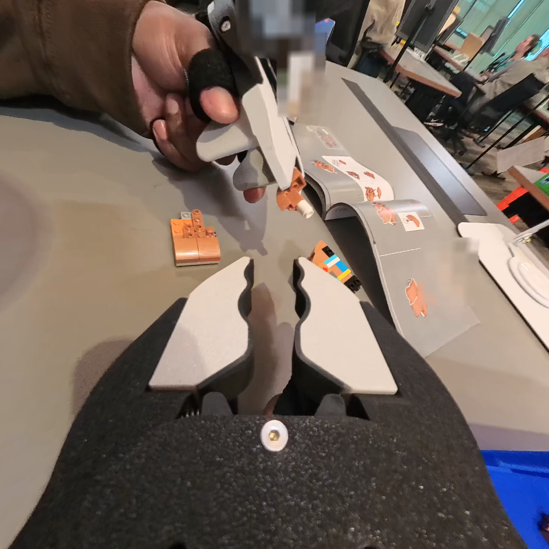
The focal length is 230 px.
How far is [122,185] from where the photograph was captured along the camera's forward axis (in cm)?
19.7

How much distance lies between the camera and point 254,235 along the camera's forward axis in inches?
8.52

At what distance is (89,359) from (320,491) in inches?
5.63

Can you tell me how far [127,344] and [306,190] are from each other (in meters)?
0.241

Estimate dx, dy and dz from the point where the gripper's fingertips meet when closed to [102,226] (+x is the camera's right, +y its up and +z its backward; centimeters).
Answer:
(-12.8, 2.7, -2.8)

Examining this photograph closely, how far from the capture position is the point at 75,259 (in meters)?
0.154

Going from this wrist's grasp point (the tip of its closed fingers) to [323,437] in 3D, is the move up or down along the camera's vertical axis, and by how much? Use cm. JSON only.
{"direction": "down", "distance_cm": 4.4}

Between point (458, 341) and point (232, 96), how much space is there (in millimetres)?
290

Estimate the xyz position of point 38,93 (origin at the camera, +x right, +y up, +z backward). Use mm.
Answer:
(-207, 159, -203)

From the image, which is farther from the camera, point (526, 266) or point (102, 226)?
point (526, 266)

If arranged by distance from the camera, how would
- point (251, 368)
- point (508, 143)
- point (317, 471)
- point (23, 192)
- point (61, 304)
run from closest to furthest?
point (317, 471) < point (251, 368) < point (61, 304) < point (23, 192) < point (508, 143)

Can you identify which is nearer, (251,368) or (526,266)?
(251,368)

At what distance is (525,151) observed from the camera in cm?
291.2

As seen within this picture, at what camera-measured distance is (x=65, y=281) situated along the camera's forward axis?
146 millimetres

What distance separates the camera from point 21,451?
105 mm

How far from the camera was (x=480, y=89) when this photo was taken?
9.066 ft

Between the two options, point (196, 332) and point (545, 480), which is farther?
point (545, 480)

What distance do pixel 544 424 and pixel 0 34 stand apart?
54.7cm

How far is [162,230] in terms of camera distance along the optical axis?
0.615ft

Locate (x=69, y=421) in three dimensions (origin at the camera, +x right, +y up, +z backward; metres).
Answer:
(-0.102, -0.073, -0.115)

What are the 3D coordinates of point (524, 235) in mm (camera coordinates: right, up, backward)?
(387, 61, -357)

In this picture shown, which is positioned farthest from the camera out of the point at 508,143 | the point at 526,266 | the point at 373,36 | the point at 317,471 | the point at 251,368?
the point at 508,143

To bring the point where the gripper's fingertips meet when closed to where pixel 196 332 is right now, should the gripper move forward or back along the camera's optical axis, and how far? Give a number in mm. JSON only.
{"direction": "back", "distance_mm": 66}

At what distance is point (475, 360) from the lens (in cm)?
22.7

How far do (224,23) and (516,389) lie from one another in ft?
1.242

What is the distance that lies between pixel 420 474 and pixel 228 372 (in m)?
0.049

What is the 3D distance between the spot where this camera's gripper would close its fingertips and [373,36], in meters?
2.535
